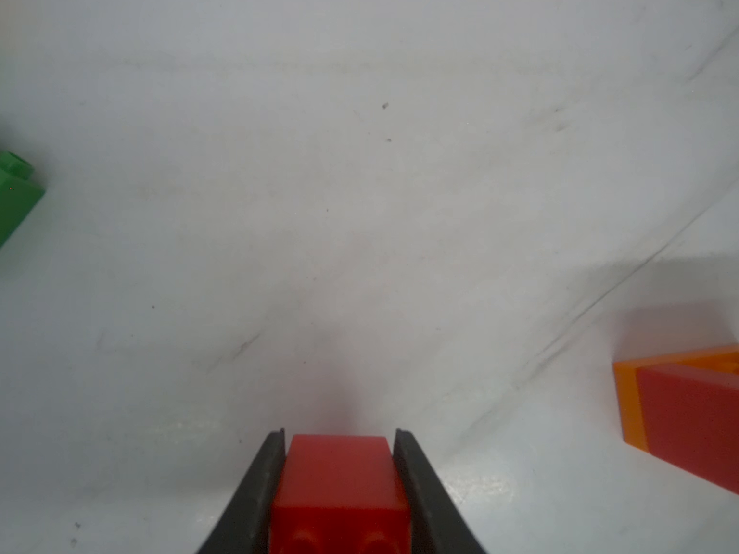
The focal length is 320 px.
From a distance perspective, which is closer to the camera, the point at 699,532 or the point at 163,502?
the point at 163,502

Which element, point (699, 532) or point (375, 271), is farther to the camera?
point (699, 532)

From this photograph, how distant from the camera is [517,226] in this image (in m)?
0.14

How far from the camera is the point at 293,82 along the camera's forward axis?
12.7 cm

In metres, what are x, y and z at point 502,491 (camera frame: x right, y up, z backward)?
(0.052, -0.079, -0.135)

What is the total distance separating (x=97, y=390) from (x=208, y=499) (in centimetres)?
5.4

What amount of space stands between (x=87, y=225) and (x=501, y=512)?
0.617 ft

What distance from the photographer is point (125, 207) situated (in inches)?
4.42

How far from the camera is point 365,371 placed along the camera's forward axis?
127 mm

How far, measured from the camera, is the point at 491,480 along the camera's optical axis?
0.441 ft

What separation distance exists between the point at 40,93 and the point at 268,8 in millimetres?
92

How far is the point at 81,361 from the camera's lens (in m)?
0.11

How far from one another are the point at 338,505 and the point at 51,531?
11.7cm

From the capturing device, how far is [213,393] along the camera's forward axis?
0.381 ft

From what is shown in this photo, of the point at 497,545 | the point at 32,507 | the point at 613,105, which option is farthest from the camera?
the point at 613,105

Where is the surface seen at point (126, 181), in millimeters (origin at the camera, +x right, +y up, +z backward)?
(-91, 34, -113)

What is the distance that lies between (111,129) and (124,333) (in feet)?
0.24

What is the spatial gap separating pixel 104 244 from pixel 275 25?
105 millimetres

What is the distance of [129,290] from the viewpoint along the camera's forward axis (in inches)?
4.39

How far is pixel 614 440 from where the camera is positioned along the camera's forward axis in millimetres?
145

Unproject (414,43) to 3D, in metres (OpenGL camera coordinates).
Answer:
(0.019, 0.094, -0.138)

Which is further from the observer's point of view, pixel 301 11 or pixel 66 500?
pixel 301 11

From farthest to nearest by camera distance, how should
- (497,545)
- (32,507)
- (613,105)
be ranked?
(613,105) > (497,545) > (32,507)
